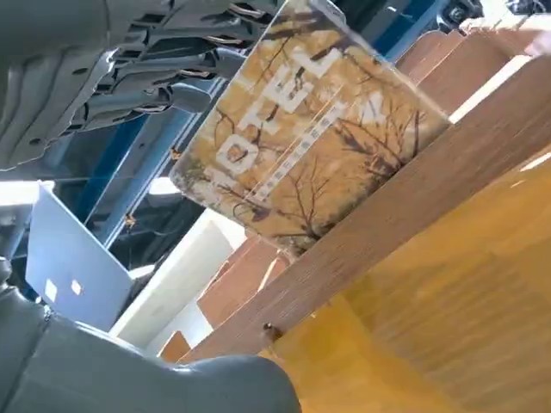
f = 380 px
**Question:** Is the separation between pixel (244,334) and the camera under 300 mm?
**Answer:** yes

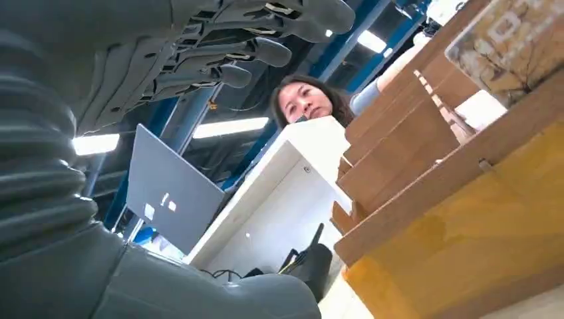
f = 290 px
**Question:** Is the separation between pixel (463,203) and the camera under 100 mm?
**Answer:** no

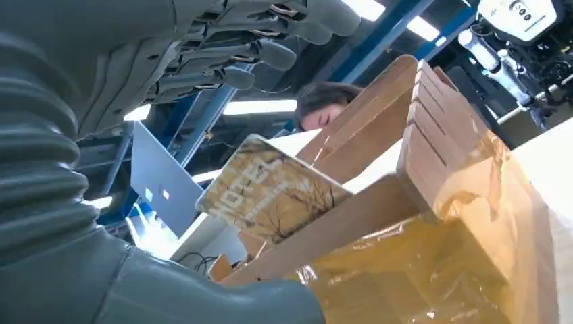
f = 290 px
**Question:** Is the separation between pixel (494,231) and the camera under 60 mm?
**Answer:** no

